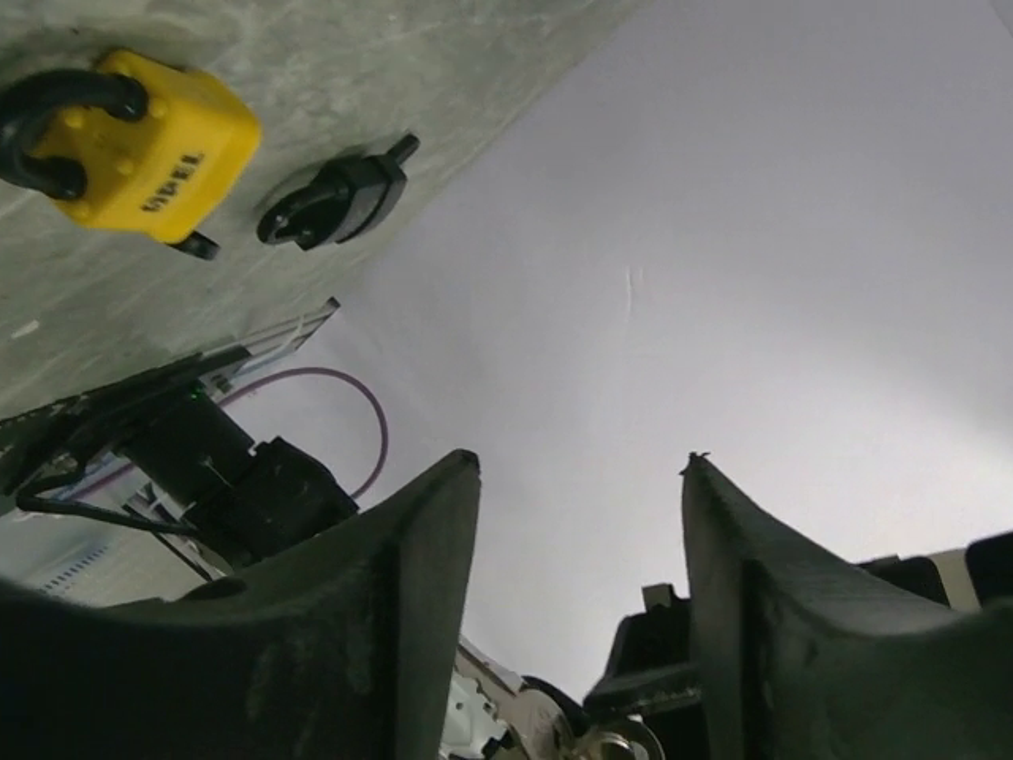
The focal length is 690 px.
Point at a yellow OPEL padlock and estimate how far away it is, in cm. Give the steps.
Position in the image: (127, 138)
Opposite edges: (93, 227), (141, 56)
Size in pixels = sqrt((141 - 93)**2 + (227 - 56)**2) = 178 px
True size ~ 4.5 cm
Distance = focal length * true size / size in pixels = 690 * 4.5 / 178 = 17.4 cm
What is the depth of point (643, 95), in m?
0.701
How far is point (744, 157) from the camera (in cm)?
71.8
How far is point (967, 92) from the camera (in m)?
0.712
